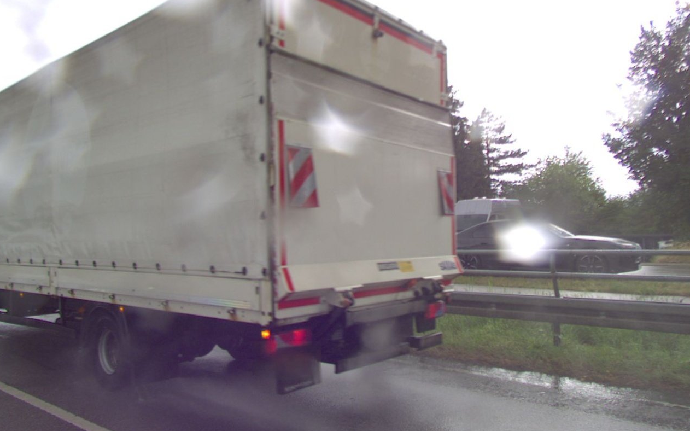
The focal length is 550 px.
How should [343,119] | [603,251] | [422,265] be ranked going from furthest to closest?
[603,251] > [343,119] > [422,265]

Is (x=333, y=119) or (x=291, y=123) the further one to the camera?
(x=291, y=123)

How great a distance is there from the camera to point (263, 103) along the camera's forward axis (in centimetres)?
380

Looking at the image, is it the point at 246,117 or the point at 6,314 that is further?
the point at 6,314

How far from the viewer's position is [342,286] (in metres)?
3.27

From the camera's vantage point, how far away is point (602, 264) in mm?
4632

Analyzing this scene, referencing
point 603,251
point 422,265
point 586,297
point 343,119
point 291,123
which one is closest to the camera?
point 422,265

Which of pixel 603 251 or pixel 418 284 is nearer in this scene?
pixel 418 284

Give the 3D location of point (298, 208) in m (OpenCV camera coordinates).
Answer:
(-0.31, -0.04, 3.56)

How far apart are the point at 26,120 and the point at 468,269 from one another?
19.2 feet

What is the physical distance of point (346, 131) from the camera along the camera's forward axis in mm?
3298

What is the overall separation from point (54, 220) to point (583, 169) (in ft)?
17.4

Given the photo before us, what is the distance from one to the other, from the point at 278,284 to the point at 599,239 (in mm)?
2839

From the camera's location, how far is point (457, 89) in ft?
9.31

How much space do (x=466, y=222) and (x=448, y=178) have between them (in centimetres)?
24

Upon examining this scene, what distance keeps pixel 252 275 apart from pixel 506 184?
183 cm

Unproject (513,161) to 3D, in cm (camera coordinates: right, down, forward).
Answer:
(95, -30, 311)

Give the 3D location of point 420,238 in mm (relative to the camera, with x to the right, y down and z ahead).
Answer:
(404, 122, 2953)

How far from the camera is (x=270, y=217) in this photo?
3.69 metres

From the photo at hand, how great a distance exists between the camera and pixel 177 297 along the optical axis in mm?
4356

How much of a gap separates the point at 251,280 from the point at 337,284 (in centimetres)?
78

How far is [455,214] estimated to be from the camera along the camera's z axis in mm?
2818

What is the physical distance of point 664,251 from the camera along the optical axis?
6.10 m
